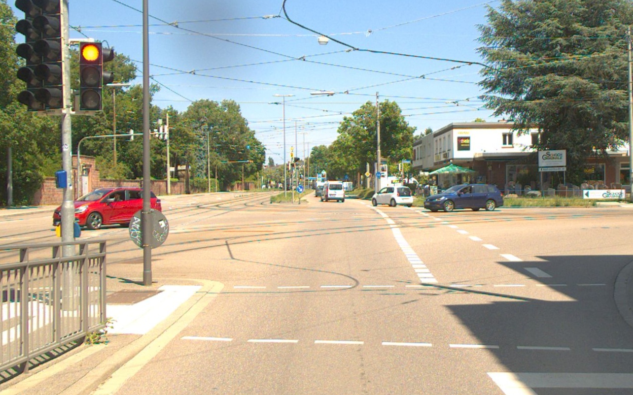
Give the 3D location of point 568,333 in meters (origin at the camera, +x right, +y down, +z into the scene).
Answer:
(2.67, 1.38, 8.33)

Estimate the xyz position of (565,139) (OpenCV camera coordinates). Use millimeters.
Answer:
(19305, -4284, 60919)

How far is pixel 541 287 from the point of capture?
1187 centimetres

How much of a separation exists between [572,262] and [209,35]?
87.0ft

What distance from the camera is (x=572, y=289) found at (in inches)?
455

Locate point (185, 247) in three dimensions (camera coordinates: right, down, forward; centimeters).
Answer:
(-317, 117, 1955)

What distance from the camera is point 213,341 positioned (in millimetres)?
7928

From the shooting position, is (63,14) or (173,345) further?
(63,14)

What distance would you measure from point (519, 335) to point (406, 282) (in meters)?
4.32

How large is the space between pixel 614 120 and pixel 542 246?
4769 cm

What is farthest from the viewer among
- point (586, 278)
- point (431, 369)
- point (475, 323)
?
point (586, 278)

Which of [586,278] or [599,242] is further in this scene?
[599,242]

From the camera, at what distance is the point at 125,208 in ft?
97.9

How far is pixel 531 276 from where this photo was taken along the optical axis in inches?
514

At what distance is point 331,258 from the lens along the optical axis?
54.6 feet

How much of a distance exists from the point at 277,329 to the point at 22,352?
2611 millimetres

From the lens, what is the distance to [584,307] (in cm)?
994

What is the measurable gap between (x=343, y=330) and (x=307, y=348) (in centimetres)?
106

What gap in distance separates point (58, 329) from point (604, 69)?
186ft

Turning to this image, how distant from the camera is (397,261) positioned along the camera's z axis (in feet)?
51.9

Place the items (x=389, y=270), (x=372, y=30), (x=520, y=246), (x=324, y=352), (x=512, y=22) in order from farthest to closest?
1. (x=512, y=22)
2. (x=372, y=30)
3. (x=520, y=246)
4. (x=389, y=270)
5. (x=324, y=352)

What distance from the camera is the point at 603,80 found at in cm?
5926

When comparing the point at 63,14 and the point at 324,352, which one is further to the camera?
the point at 63,14
